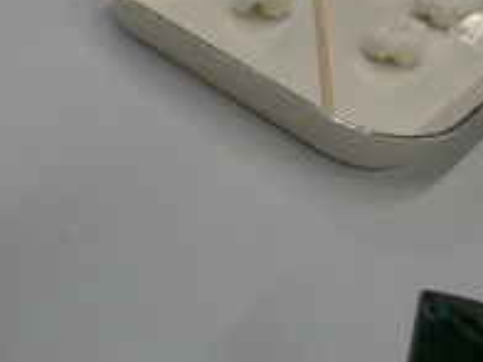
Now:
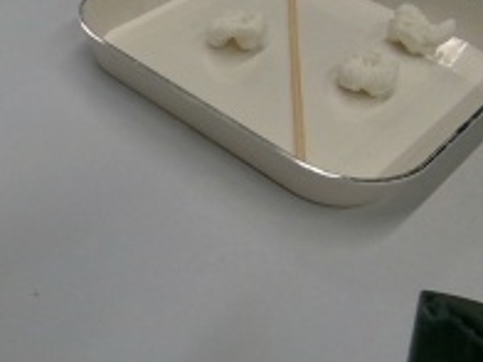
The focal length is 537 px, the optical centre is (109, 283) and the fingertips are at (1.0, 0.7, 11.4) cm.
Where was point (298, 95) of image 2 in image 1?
[325, 61]
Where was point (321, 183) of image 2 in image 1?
[353, 140]
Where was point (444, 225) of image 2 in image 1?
[475, 189]
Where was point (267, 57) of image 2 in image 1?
[292, 25]
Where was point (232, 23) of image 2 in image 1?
out of view
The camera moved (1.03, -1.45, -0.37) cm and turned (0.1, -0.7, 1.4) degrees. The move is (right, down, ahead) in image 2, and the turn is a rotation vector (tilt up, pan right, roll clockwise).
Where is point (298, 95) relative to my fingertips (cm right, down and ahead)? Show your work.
Match in image 1: (325, 61)
Lens distortion: small
Without the rotation = (325, 61) rotated by (-0.1, 0.7, -1.4) degrees = (327, 56)
Shift in y = 56 − 95 = -39 px
Pixels from centre = 56 − 283 = -227 px
Depth = (focal length × move down − pixels from centre × move ahead) ÷ shift = (537 × (-1.45) − (-227) × (-0.37)) ÷ (-39) = (-778.65 − 83.99) ÷ (-39) = -862.64 ÷ (-39) = 22.1 cm
Right of the camera = (x − centre x) × depth ÷ focal length = (298 − 109) × 22.1 ÷ 537 = 7.8 cm
Down from the camera = (y − centre y) × depth ÷ focal length = (95 − 283) × 22.1 ÷ 537 = -7.7 cm
From the fingertips = (right, down, depth) − fingertips = (7.8, -7.7, 22.1) − (1.0, 0.7, 11.4) = (6.8, -8.4, 10.7) cm
Would the fingertips close on that exact spot? no
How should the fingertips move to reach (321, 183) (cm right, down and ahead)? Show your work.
Match in image 1: (353, 140)
Lens distortion: small
Without the rotation = (353, 140) rotated by (-0.1, 0.7, -1.4) degrees = (357, 134)
Shift in y = 134 − 183 = -49 px
Pixels from centre = 134 − 283 = -149 px
Depth = (focal length × move down − pixels from centre × move ahead) ÷ shift = (537 × (-1.45) − (-149) × (-0.37)) ÷ (-49) = (-778.65 − 55.13) ÷ (-49) = -833.78 ÷ (-49) = 17.0 cm
Right of the camera = (x − centre x) × depth ÷ focal length = (321 − 109) × 17.0 ÷ 537 = 6.7 cm
Down from the camera = (y − centre y) × depth ÷ focal length = (183 − 283) × 17.0 ÷ 537 = -3.2 cm
From the fingertips = (right, down, depth) − fingertips = (6.7, -3.2, 17.0) − (1.0, 0.7, 11.4) = (5.7, -3.9, 5.6) cm
Would the fingertips close on that exact spot? no
